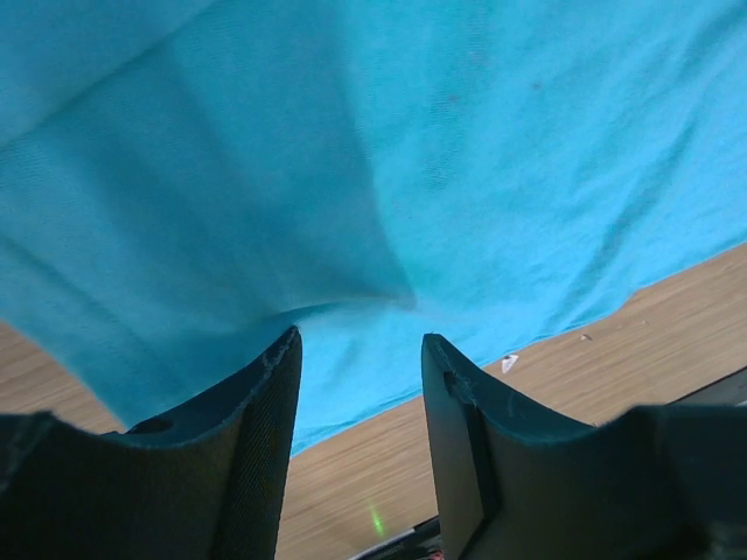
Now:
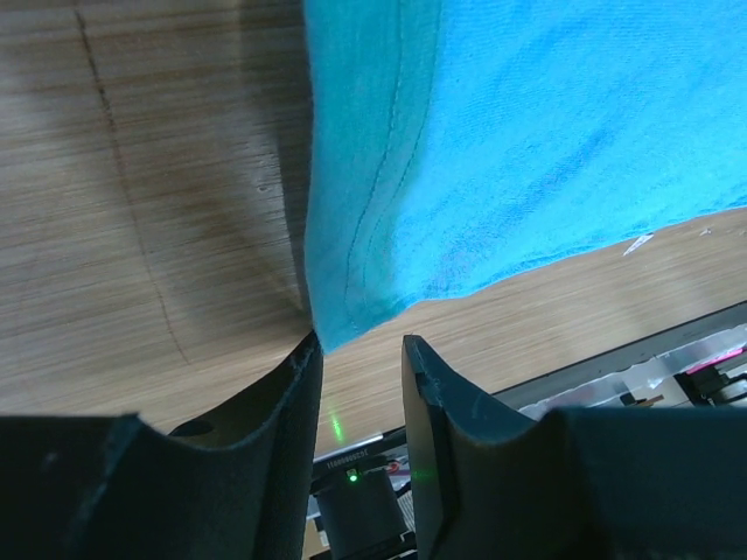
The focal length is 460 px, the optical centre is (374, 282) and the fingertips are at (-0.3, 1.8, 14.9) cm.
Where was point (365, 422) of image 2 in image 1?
[403, 511]
